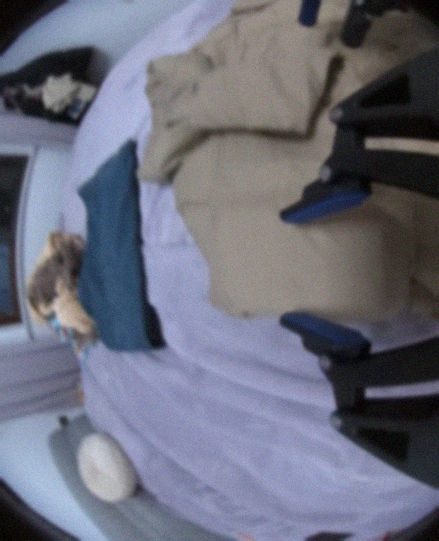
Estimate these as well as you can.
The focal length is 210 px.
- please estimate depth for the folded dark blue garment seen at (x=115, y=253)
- 35.6cm
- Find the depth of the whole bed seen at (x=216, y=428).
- 23.9cm
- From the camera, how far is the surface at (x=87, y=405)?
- 77.0cm
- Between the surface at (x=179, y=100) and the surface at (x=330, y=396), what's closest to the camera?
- The surface at (x=330, y=396)
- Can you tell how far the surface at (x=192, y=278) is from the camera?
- 25.8cm
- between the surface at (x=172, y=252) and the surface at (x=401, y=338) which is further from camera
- The surface at (x=172, y=252)
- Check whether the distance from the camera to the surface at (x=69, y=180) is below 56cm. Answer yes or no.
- No
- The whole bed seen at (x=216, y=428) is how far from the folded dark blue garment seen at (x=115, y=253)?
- 35.0cm
